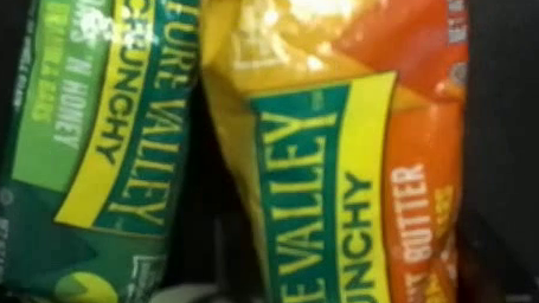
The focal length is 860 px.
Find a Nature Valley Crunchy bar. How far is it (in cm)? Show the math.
Pixel: (333, 33)
Edges: (228, 166), (459, 164)
Apparent span = sqrt((459 - 228)**2 + (166 - 164)**2) = 231 px
Real span ~ 3.7 cm
Distance = focal length * real span / apparent span = 860 * 3.7 / 231 = 13.8 cm
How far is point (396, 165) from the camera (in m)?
0.14
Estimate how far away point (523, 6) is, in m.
0.20
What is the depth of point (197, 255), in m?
0.20
